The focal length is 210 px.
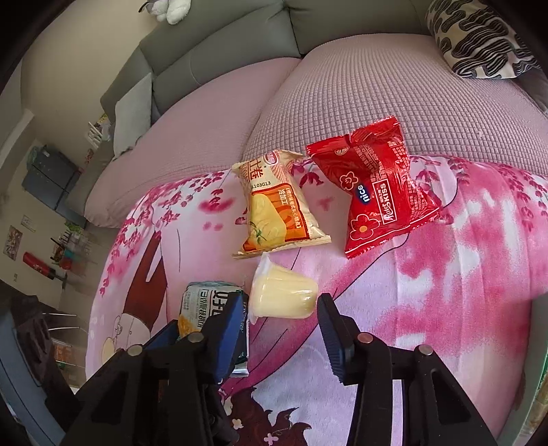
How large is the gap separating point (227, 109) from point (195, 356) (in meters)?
0.475

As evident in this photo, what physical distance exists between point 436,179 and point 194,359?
0.189m

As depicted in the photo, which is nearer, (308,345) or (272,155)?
(308,345)

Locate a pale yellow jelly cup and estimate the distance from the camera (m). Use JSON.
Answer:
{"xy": [282, 294], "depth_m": 0.119}

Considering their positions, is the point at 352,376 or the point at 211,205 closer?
the point at 352,376

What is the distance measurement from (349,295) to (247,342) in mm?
76

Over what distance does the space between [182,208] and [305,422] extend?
0.254 metres

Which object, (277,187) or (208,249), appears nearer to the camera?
(277,187)

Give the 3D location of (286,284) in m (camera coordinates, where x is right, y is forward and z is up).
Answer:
(0.005, 0.120, -0.024)

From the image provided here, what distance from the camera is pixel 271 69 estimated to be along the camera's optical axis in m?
0.454

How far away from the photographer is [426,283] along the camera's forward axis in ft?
0.347

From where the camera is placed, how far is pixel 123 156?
77.2cm

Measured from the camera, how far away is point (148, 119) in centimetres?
77.9

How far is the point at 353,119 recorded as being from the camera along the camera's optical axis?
0.196m

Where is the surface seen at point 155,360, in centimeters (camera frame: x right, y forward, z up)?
(-4.9, 6.4, -4.7)

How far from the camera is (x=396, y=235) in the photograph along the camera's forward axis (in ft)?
0.415

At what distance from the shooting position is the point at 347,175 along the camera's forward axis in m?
0.117

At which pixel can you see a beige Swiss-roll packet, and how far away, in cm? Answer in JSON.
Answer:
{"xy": [274, 202], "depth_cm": 14.0}

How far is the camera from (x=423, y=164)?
136 millimetres
